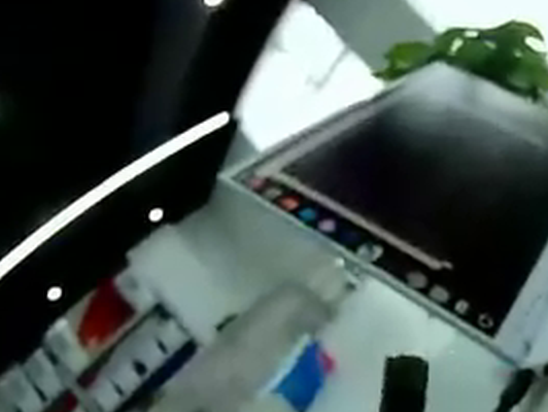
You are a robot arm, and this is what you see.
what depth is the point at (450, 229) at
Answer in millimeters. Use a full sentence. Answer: In this image, the depth of the point at (450, 229) is roughly 286 millimeters.
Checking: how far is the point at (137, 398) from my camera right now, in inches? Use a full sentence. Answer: From where the picture was taken, the point at (137, 398) is about 161.2 inches away.
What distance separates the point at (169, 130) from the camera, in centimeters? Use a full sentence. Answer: The depth of the point at (169, 130) is 465.6 centimeters.
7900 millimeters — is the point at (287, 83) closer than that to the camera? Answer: yes
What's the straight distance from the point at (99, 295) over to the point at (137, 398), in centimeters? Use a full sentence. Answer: The vector from the point at (99, 295) to the point at (137, 398) has a length of 126.9 centimeters.
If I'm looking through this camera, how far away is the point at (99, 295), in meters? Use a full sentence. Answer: Along the camera's viewing axis, the point at (99, 295) is 4.730 meters out.
